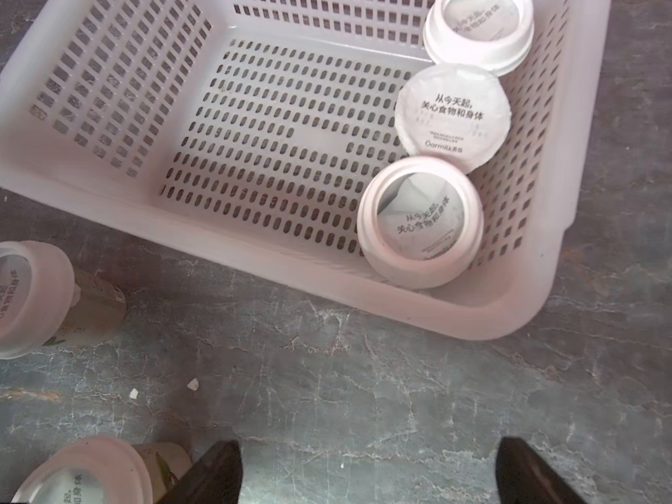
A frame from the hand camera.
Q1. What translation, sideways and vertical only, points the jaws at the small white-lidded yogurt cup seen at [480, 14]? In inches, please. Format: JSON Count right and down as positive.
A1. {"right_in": 3.1, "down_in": -5.0}

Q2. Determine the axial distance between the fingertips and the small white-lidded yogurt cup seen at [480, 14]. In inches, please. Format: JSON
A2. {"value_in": 8.8}

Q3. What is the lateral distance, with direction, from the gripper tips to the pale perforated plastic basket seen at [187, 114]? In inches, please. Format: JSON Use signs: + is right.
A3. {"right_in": -6.7}

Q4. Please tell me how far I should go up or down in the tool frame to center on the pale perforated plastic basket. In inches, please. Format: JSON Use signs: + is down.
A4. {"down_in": -2.4}

